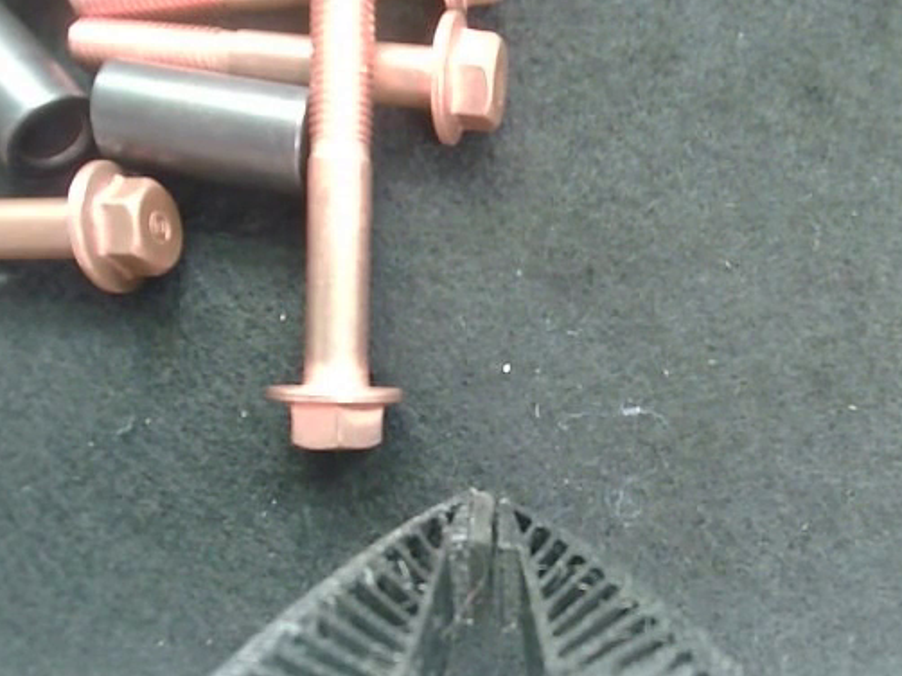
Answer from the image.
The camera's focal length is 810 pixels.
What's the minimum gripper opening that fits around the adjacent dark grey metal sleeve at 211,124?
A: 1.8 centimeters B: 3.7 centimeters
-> A
